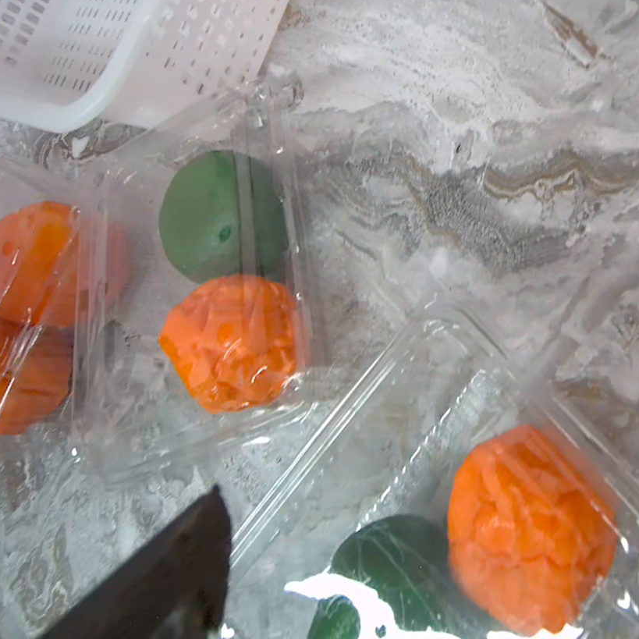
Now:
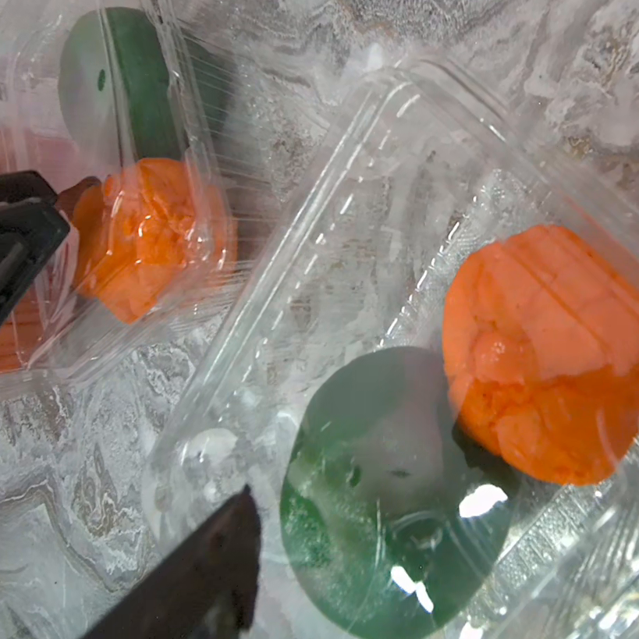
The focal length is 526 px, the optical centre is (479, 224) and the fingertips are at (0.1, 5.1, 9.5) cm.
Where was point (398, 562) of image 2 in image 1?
out of view
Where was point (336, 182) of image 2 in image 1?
[394, 361]
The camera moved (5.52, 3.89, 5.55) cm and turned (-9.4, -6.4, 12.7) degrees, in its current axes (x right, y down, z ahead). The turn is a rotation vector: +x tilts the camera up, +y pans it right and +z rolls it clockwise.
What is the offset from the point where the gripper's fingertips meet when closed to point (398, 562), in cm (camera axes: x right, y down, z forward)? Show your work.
In image 1: out of view, so can't triangulate
Depth by eye: about 13.5 cm
Right of the camera: about -2.1 cm
Down from the camera: about 8.1 cm
Offset = (right, down, depth) - fingertips = (-2.1, 8.1, 13.5) - (0.1, 5.1, 9.5) = (-2.2, 3.0, 4.0) cm
Is that point where the fingertips would close? no
